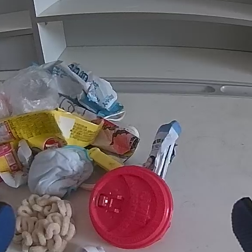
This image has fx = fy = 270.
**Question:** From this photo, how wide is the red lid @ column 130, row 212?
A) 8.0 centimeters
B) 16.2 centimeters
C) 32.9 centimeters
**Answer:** A)

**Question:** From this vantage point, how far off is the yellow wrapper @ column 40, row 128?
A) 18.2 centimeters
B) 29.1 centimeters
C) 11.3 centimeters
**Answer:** B)

